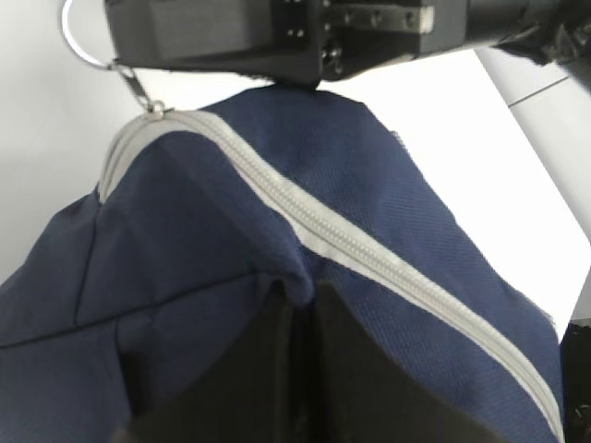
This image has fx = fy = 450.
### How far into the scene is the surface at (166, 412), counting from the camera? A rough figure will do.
6 cm.

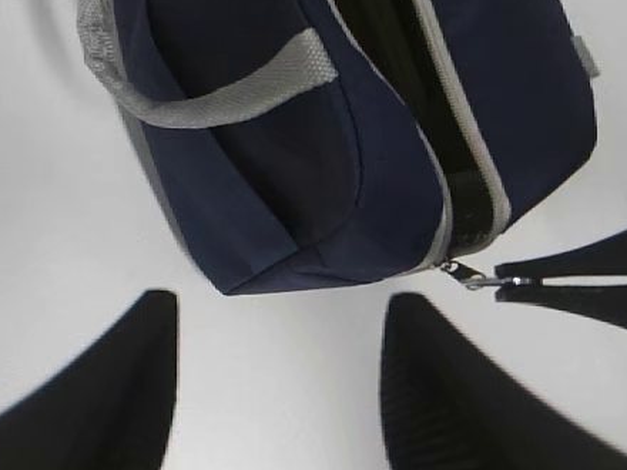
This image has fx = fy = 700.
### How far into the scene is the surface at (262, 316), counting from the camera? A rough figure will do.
46 cm.

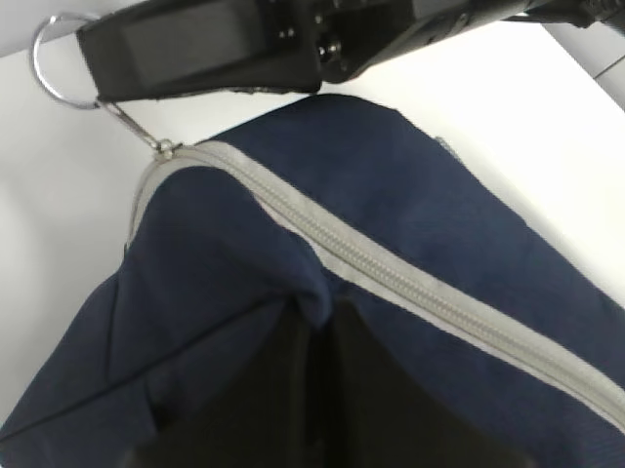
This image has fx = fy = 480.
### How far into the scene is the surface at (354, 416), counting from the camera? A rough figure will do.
7 cm.

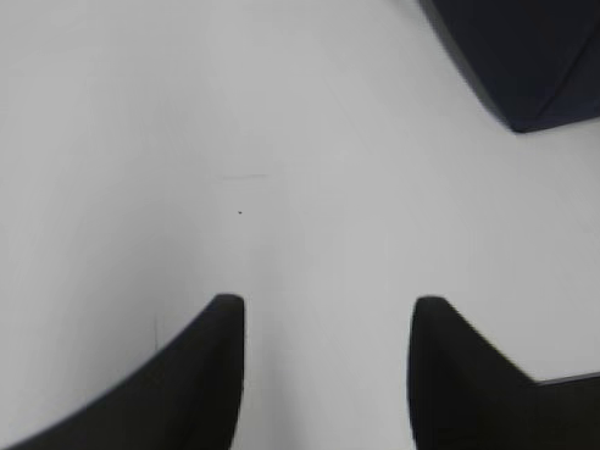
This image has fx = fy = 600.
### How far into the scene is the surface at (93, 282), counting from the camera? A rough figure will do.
37 cm.

